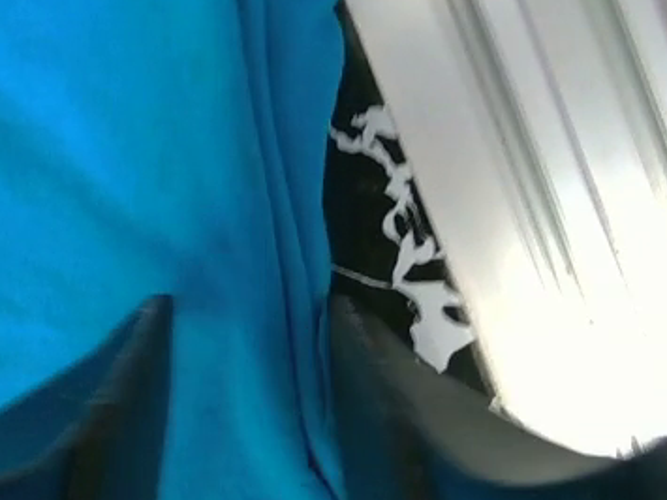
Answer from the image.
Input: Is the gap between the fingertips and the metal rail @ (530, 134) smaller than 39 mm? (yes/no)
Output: no
